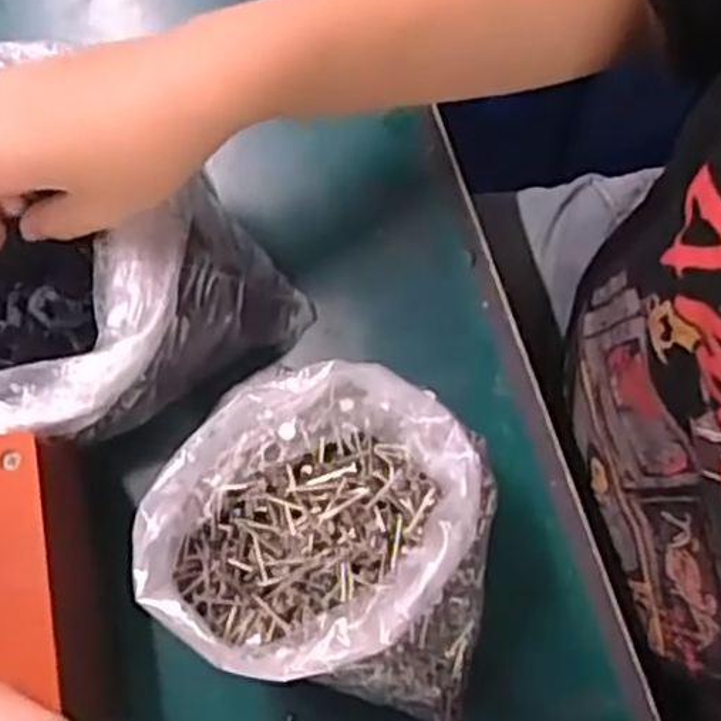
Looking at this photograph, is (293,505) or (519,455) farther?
(519,455)

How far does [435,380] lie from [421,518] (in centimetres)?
8.8

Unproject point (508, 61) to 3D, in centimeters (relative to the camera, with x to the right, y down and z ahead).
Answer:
(6.1, -12.3, 38.4)

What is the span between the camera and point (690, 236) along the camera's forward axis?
0.29 metres

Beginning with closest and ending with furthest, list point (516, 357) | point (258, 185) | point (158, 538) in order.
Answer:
point (158, 538)
point (516, 357)
point (258, 185)

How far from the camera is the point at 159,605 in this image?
310 millimetres

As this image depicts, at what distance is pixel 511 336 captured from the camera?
409 mm

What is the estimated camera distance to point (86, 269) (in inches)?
15.55

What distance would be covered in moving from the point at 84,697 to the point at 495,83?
302mm

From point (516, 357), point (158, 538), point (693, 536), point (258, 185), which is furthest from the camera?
point (258, 185)

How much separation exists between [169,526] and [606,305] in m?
0.19

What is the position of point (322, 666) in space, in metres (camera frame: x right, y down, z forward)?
(-0.012, 0.098, 0.302)

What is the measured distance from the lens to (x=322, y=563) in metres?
0.33

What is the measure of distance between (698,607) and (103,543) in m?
0.24

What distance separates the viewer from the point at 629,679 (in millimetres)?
366

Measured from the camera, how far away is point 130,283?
0.36 m

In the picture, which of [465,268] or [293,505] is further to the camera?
[465,268]

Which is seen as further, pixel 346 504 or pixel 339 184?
pixel 339 184

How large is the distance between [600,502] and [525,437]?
0.07 meters

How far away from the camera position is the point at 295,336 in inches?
16.44

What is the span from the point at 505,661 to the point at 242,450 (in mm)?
136

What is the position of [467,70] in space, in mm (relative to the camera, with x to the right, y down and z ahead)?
(44, -118, 382)

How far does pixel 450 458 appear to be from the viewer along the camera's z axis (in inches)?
12.70
